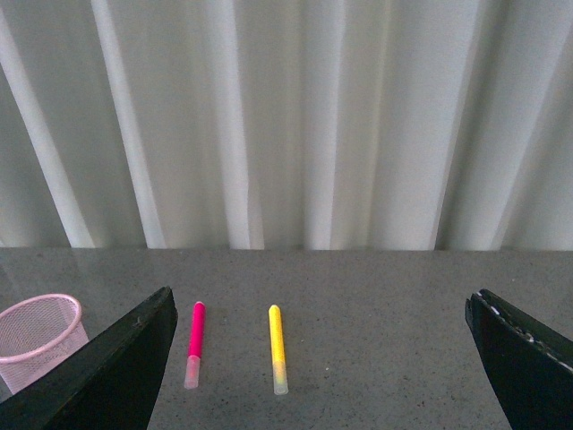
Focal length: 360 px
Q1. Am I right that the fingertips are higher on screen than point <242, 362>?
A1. yes

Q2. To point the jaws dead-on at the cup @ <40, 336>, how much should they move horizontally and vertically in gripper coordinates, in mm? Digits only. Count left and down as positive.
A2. [+284, +242]

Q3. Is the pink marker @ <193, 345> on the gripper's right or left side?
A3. left

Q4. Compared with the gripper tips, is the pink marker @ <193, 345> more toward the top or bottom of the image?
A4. bottom

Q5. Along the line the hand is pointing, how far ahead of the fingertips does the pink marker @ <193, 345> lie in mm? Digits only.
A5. 228

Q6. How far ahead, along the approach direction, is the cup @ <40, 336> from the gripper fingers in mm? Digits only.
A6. 200

